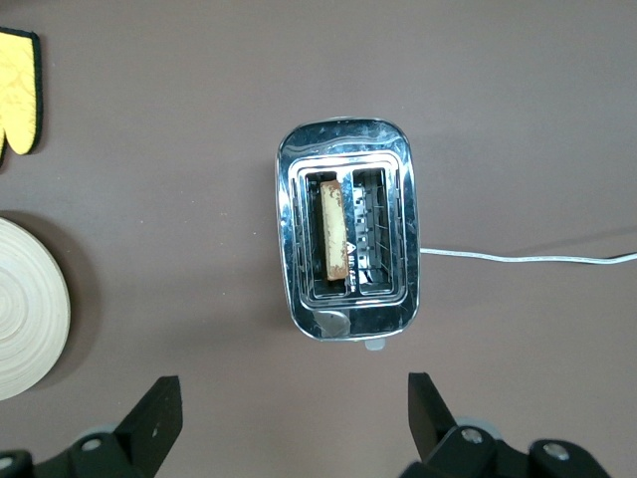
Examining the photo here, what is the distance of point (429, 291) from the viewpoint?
0.61 meters

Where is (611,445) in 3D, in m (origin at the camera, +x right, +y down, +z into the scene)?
(0.479, 0.338, 0.631)

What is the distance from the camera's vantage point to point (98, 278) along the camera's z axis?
0.63 meters

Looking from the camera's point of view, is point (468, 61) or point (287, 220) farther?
point (468, 61)

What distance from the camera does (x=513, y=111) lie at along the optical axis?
584 millimetres

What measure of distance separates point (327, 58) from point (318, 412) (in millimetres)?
566

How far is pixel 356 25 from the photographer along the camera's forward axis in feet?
1.90

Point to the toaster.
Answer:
[347, 240]

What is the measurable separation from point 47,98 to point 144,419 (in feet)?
2.20

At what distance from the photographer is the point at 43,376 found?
64.3 cm

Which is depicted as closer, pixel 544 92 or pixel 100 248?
pixel 544 92

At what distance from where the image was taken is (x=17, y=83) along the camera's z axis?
0.58m

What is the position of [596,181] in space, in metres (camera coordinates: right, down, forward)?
(0.427, -0.091, 0.590)

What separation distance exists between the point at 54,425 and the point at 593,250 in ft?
3.07

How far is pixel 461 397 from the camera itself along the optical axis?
629 millimetres

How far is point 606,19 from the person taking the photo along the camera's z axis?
569 millimetres

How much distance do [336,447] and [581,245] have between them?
51.4 cm

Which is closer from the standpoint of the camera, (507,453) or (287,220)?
(507,453)
